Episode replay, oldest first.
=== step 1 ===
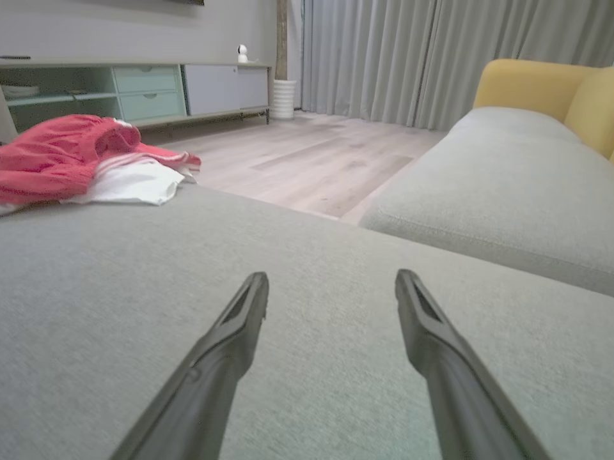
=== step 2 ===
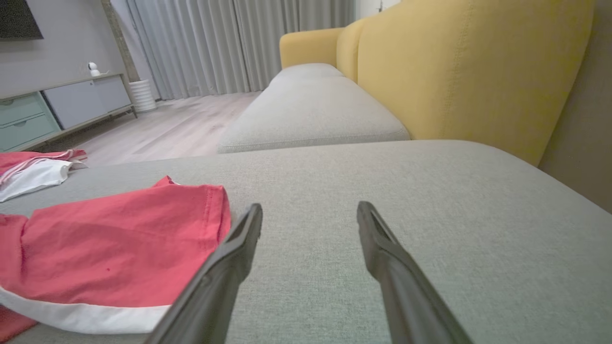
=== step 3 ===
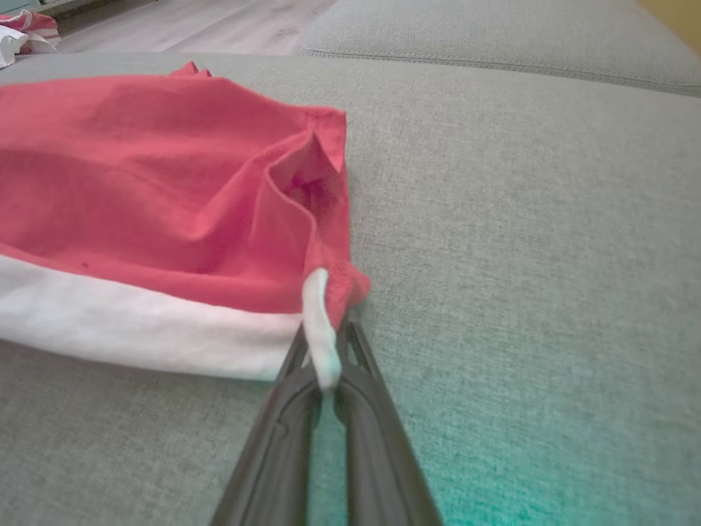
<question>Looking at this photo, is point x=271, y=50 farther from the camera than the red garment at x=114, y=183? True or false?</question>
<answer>true</answer>
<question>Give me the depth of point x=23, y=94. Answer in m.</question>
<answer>roughly 0.13 m</answer>
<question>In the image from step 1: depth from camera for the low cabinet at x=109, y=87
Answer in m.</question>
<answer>roughly 1.86 m</answer>
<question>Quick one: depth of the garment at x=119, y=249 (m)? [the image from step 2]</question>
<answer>roughly 0.21 m</answer>
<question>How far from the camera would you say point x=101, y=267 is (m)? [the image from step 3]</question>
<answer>roughly 0.11 m</answer>
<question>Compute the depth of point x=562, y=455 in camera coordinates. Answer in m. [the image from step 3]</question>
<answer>roughly 0.09 m</answer>
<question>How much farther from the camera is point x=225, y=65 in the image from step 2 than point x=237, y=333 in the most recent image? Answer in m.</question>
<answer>3.30 m</answer>
